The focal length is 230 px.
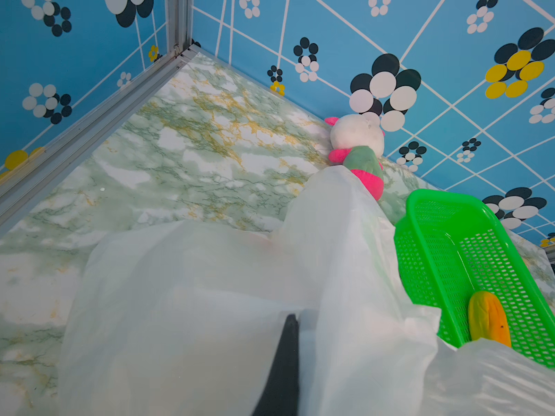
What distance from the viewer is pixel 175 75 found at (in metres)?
0.46

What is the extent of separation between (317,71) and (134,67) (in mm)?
369

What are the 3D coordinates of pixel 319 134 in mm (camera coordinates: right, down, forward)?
(98, -160, 524)

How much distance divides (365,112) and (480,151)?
0.30m

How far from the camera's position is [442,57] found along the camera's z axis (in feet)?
1.34

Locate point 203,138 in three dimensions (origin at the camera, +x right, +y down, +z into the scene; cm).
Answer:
(-12.8, -11.7, 41.6)

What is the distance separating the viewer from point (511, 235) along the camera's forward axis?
24.58 inches

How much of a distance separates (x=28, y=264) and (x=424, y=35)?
0.65 meters

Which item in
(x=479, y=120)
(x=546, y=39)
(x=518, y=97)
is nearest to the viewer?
(x=546, y=39)

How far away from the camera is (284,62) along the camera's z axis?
0.51 metres

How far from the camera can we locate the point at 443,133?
51.7 cm

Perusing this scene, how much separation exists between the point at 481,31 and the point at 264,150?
433 millimetres

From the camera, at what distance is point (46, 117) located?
0.35m

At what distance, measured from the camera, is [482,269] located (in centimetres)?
46.7

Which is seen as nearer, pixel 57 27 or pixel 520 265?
pixel 57 27

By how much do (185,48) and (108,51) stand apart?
18.3cm

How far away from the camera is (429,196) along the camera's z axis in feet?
1.35

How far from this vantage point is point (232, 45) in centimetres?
51.4

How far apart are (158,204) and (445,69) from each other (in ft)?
1.85

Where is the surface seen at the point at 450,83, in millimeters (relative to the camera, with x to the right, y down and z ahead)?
(355, -238, 436)

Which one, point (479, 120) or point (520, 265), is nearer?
point (520, 265)

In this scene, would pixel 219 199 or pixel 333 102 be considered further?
pixel 333 102

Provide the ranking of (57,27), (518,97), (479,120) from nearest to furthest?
(57,27) → (518,97) → (479,120)
